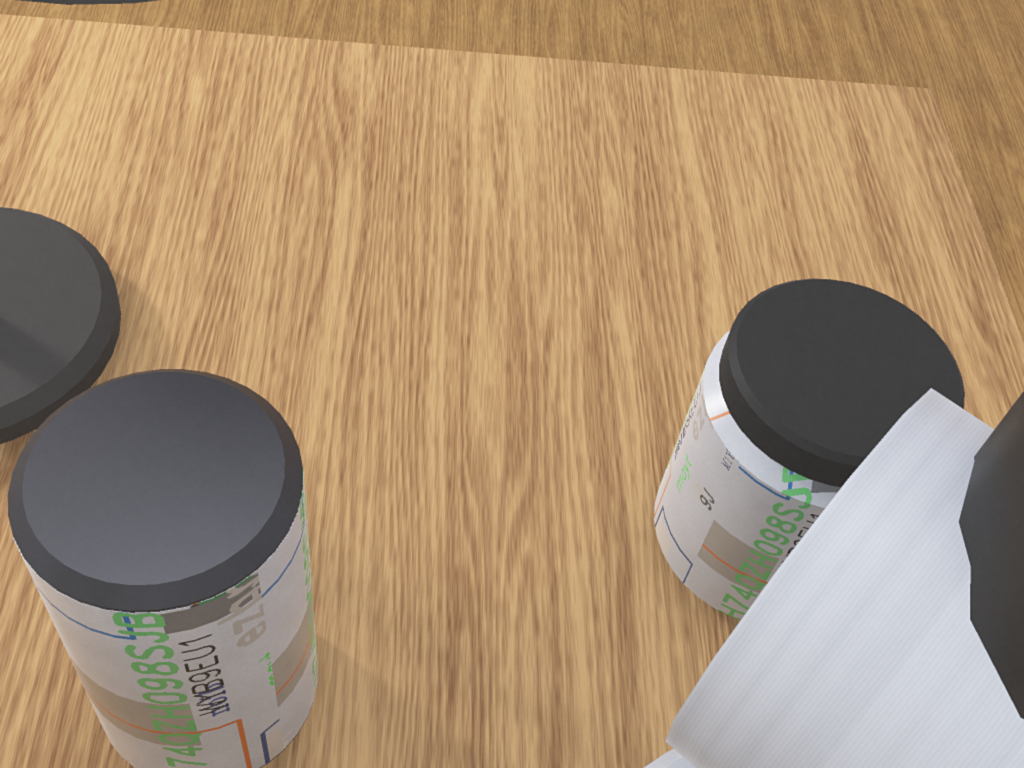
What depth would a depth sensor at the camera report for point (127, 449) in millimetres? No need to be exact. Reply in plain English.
Around 267 mm.
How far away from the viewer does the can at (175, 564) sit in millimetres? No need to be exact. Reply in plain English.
That's 251 mm.
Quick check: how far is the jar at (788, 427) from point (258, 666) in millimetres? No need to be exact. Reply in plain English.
The distance is about 155 mm.
